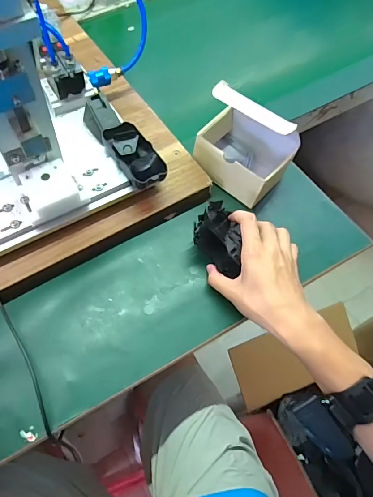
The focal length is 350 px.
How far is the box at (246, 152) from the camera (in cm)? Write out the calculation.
Endpoints: (211, 93), (300, 146)
Real size ≈ 14.6 cm
Size in the image = √((300 − 211)² + (146 − 93)²) = 104 px
Depth = focal length × real size / size in the image = 350 × 14.6 / 104 = 49.1 cm
